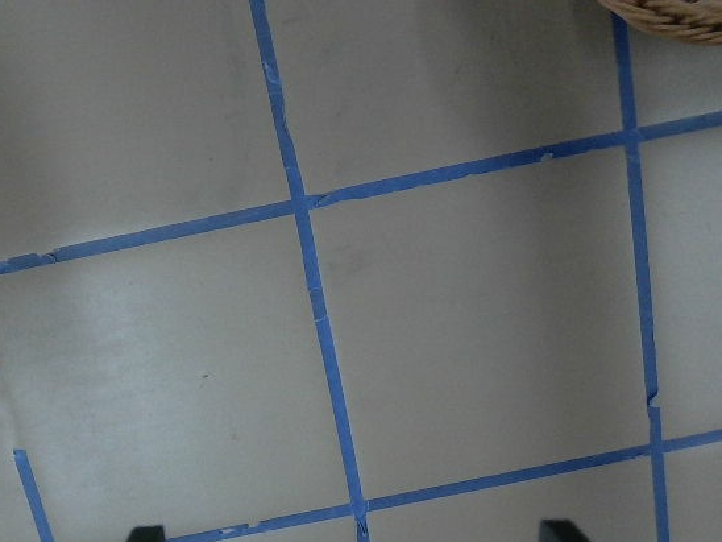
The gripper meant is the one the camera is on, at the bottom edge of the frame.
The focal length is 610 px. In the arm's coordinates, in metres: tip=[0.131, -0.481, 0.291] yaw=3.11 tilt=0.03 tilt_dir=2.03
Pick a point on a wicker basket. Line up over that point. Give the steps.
Wicker basket: pixel (688, 20)
Spot straight below the gripper: (314, 339)
Error right in the picture ≈ 0.211 m
Error up in the picture ≈ 0.191 m
Picture right, in the arm's axes = (cos(yaw), sin(yaw)) = (cos(3.11), sin(3.11)) = (-1.000, 0.032)
Picture up, in the arm's axes = (-sin(yaw), cos(yaw)) = (-0.032, -1.000)
Move = error right · picture right + error up · picture up = 0.211 · (-1.000, 0.032) + 0.191 · (-0.032, -1.000) = (-0.217, -0.184) m
Target = tip + move = (0.131, -0.481) + (-0.217, -0.184) = (-0.086, -0.665) m
Length of the move = √((-0.217)² + (-0.184)²) = 0.285 m
Already lined up (within 0.02 m)? 0.285 ≥ 0.02, so no
